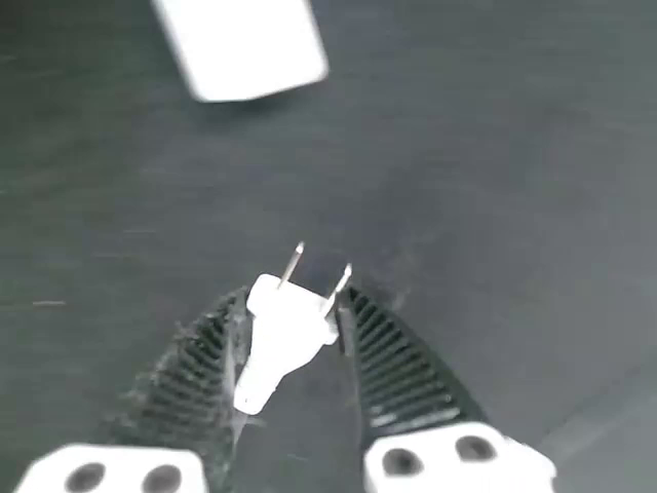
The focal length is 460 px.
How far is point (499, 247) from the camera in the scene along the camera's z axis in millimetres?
230

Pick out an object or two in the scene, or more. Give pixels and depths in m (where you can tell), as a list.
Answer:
- white two-prong plug (279, 340)
- white outlet socket (242, 40): 0.140 m
- black table (493, 155): 0.210 m

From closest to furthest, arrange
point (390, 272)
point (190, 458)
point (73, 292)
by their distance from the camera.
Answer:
point (190, 458), point (73, 292), point (390, 272)

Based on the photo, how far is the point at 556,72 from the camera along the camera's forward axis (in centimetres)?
20.8

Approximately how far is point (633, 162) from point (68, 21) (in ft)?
0.856

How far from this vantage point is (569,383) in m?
0.288

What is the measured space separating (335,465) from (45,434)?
13.1cm

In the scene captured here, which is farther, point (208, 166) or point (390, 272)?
point (390, 272)

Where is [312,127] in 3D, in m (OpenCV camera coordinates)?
(-0.004, -0.042, 0.173)

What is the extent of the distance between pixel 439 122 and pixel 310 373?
0.122m

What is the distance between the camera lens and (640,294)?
0.286m

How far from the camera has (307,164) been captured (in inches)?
6.94

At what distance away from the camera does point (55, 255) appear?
0.499 feet

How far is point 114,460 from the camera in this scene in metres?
0.074

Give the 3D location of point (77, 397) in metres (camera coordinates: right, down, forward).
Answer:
(-0.089, 0.057, 0.170)

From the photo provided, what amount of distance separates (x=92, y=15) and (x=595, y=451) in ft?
1.265

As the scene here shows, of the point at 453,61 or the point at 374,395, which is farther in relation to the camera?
the point at 453,61

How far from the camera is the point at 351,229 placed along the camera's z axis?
19.3 cm
